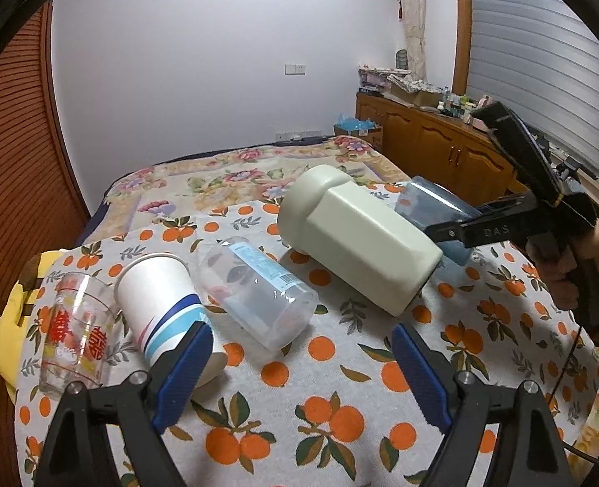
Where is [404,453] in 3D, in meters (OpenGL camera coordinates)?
(0.072, -0.142, -0.117)

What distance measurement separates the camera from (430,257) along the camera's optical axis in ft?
0.56

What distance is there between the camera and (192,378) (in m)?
0.09

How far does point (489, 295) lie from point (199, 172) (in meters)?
1.15

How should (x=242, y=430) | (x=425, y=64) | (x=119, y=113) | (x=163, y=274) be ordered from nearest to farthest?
(x=242, y=430) < (x=163, y=274) < (x=119, y=113) < (x=425, y=64)

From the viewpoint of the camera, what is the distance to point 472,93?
1.34 metres

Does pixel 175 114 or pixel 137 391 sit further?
pixel 175 114

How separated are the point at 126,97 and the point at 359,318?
2.16m

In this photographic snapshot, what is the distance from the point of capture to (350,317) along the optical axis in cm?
20.9

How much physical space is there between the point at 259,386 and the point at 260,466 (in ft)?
0.20

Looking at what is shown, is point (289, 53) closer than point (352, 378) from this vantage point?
No

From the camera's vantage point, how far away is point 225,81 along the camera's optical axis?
1.62m

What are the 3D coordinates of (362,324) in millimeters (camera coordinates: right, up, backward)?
(54, -69, -204)

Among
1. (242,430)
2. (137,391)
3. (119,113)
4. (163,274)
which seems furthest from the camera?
(119,113)

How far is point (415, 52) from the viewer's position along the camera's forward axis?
4.850 feet

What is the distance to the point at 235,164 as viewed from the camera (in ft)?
3.72

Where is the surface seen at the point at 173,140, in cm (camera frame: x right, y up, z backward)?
(-102.5, 84.6, -175.4)

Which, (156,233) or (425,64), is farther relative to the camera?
(425,64)

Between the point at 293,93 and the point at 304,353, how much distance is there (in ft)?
7.11

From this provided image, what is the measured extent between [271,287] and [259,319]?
23 millimetres

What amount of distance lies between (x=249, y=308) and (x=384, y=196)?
0.955ft

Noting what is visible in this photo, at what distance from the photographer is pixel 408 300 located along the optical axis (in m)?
0.17

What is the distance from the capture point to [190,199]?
889 mm
